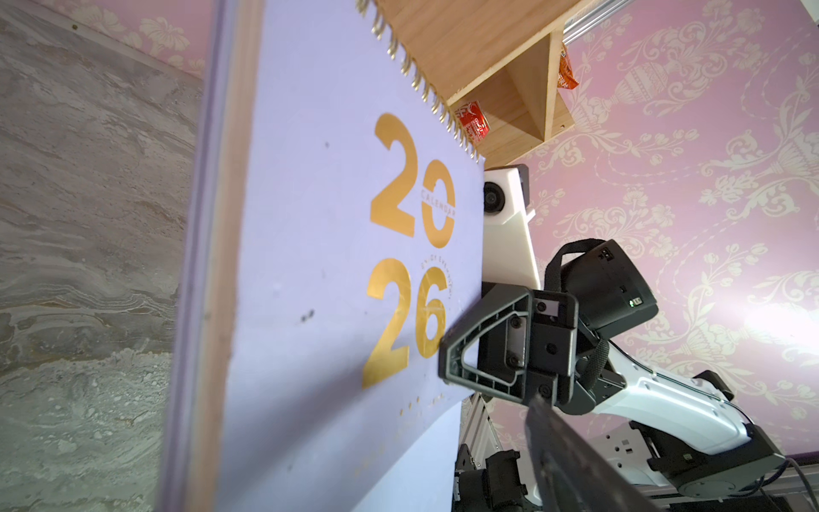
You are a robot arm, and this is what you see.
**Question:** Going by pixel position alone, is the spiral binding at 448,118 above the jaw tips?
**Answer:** Yes.

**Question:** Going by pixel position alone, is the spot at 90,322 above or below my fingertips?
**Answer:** The spot at 90,322 appears above the fingertips in the picture.

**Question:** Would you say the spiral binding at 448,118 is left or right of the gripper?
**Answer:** Going by the photo, right.

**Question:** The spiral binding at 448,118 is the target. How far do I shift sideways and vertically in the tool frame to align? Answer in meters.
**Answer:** You'd move 0.019 m right and 0.080 m up.

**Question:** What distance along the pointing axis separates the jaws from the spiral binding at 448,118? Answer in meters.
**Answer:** 0.081 m in the pointing direction.

